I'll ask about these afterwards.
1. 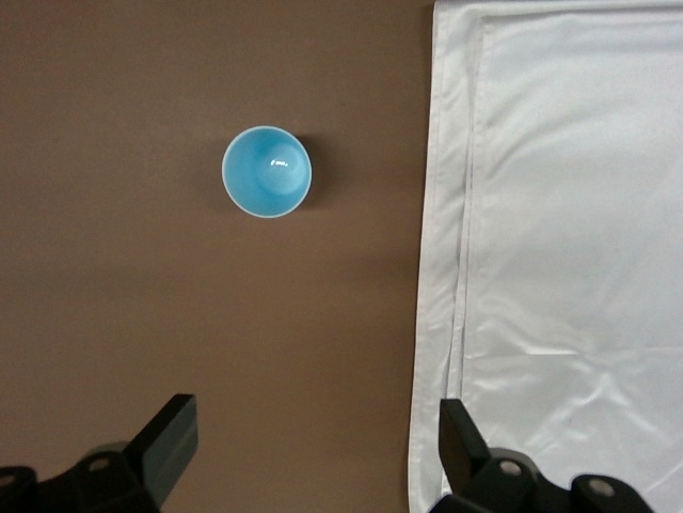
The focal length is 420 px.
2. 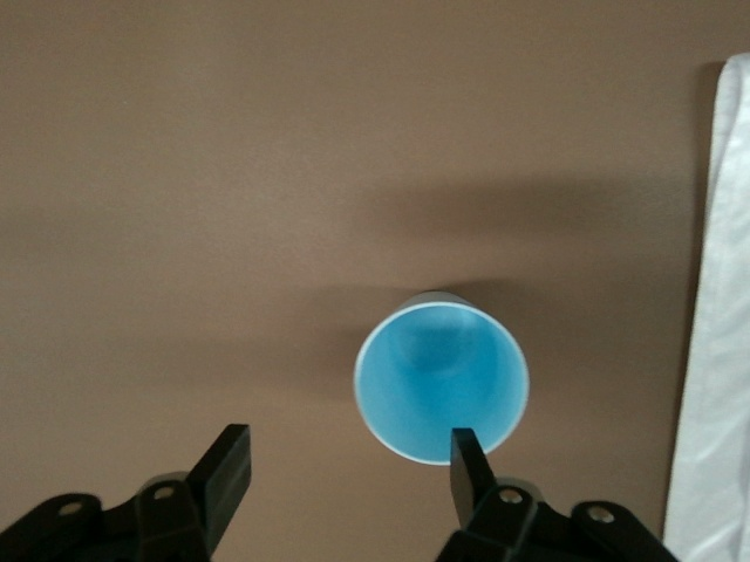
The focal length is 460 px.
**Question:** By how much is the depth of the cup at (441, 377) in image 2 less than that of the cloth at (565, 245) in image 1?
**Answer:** 16.3 cm

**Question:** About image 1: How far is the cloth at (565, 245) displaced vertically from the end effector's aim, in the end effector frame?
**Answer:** Up by 5.4 cm

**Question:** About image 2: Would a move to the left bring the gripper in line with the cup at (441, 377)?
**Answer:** Nope

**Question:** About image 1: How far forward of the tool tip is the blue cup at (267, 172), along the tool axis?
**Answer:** 27.8 cm

